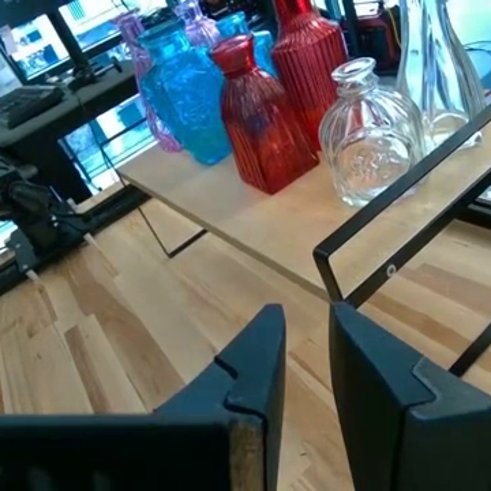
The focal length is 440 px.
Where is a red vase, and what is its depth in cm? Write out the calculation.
Pixel: (274, 154)
Edges: (220, 42), (287, 184)
Size in the image = √((287 − 220)² + (184 − 42)²) = 157 px
Real size ≈ 11.4 cm
Depth = focal length × real size / size in the image = 440 × 11.4 / 157 = 31.9 cm
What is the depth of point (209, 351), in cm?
45.3
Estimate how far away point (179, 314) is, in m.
0.517
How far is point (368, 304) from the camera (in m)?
0.425
